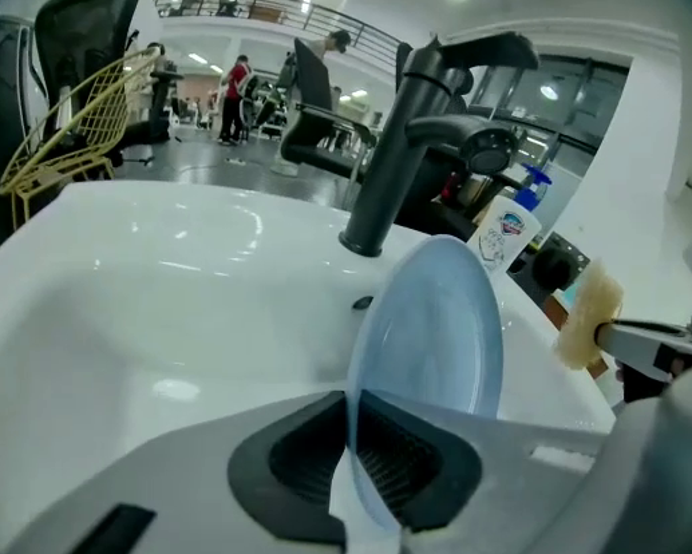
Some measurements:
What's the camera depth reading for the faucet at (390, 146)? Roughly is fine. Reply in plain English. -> In this image, the depth of the faucet at (390, 146) is roughly 0.16 meters.
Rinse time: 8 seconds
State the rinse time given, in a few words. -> 8 seconds
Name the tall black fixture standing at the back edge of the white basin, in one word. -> Faucet
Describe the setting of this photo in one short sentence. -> A white sink in a large, bright indoor room with people and chairs in the background.
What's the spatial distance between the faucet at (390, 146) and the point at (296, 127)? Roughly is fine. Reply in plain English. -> The actual distance between the faucet at (390, 146) and the point at (296, 127) is close to 0.95 meters.
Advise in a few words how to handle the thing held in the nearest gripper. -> Grip its rim firmly but gently.
